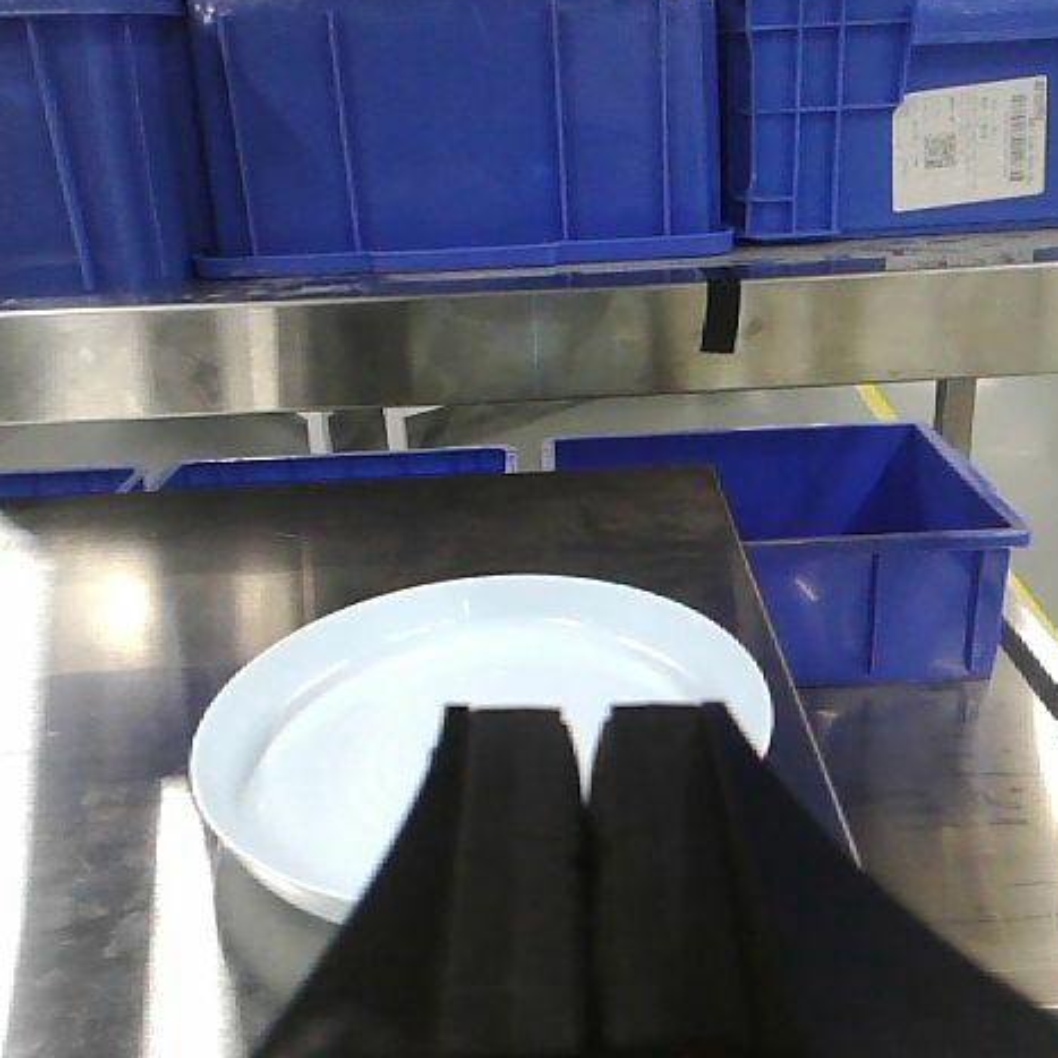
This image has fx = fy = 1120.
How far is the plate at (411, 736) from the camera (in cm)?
38.3
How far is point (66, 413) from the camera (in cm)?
60.4
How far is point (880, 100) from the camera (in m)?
0.740
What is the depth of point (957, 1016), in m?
0.070
